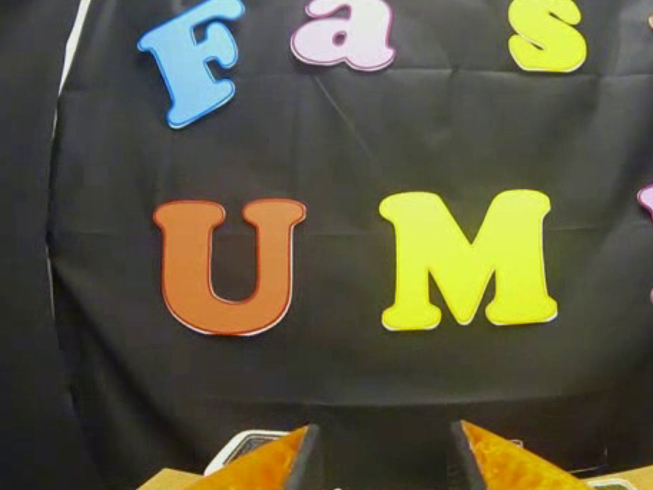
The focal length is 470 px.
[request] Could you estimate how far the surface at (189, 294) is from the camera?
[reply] 33.9 inches.
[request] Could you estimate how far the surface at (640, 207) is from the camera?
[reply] 29.1 inches.
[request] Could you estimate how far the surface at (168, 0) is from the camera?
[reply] 37.2 inches.
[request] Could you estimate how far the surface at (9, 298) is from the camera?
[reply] 29.5 inches.
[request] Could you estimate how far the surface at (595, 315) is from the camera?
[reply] 29.2 inches.
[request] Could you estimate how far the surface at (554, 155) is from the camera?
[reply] 31.4 inches.
